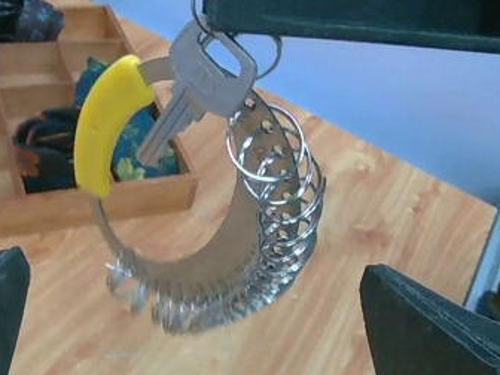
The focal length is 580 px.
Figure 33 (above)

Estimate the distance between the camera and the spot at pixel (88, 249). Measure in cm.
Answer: 54.6
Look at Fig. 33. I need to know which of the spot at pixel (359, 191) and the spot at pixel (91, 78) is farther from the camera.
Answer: spot at pixel (359, 191)
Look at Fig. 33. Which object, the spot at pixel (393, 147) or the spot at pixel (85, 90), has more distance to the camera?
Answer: spot at pixel (393, 147)
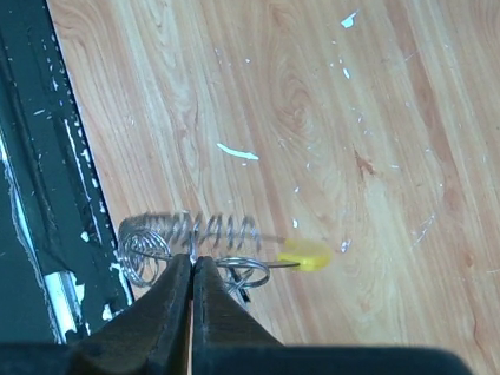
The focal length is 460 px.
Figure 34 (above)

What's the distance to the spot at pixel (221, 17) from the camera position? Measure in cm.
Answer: 36.9
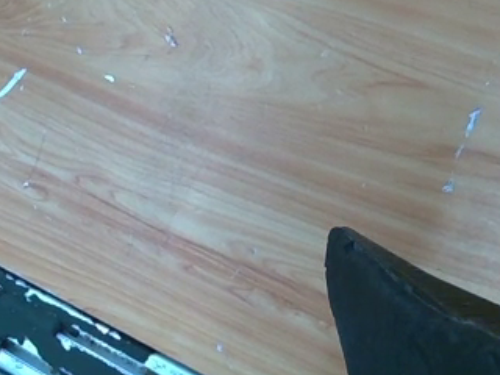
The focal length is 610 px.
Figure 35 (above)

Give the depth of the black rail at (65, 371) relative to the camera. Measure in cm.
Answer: 36.9
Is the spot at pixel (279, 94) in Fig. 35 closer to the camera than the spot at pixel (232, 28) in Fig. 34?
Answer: yes
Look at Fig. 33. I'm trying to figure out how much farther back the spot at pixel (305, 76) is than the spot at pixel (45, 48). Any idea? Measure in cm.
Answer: 14.9
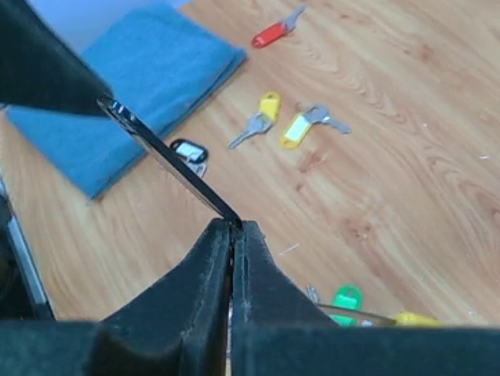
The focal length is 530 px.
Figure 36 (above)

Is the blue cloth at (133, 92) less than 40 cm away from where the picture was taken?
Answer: no
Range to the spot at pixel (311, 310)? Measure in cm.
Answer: 8.6
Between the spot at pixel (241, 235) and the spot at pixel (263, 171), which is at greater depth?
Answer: spot at pixel (263, 171)
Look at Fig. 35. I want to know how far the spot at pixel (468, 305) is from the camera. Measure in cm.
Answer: 10.2
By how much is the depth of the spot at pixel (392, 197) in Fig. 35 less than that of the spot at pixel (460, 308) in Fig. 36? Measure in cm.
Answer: 11.0
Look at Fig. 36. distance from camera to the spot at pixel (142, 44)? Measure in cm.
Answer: 65.2
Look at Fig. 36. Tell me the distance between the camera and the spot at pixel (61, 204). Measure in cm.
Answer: 56.8
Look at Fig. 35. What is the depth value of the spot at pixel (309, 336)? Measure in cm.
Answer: 32.8
